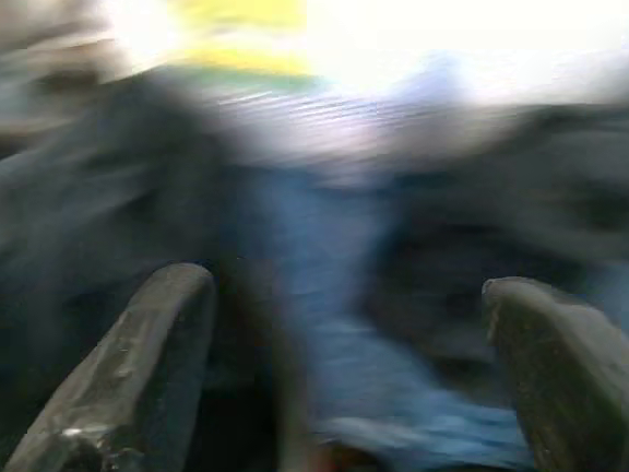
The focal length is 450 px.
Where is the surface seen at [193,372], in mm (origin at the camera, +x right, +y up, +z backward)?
(-21, -24, -77)

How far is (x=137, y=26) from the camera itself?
0.833ft

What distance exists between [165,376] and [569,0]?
0.852 ft

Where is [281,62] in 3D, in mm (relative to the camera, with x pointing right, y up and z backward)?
(-20, 103, -263)

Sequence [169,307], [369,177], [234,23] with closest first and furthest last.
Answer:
[169,307], [234,23], [369,177]

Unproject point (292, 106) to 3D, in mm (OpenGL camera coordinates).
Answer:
(-15, 85, -292)

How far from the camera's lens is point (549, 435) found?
77 mm

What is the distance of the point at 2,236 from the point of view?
9.71 inches

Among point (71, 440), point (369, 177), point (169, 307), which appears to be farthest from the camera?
point (369, 177)

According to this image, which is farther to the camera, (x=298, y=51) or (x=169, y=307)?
(x=298, y=51)

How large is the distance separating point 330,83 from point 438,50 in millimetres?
65

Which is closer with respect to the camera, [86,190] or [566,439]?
[566,439]

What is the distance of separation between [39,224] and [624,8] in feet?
1.09

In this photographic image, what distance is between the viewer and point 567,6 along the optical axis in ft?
0.75

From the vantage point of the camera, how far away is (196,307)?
82 mm

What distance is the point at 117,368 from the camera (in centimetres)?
6.2

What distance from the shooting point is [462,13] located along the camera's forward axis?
231mm

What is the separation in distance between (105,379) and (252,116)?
264 millimetres

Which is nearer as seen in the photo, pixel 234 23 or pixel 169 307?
pixel 169 307

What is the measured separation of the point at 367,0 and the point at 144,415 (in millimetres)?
227

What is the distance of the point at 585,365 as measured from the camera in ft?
0.21

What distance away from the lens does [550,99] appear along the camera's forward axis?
0.28m
